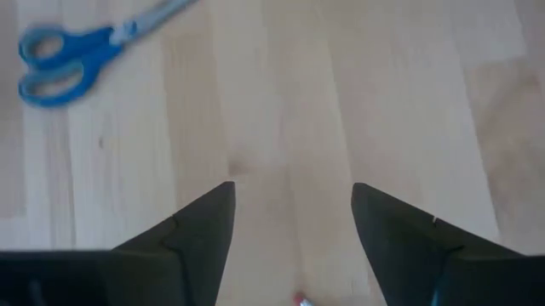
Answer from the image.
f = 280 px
jaw alignment to the blue-handled scissors at <91, 48>: left: 17 cm, up: 6 cm
fingertip advance needed to reach the blue-handled scissors at <91, 48>: 17 cm
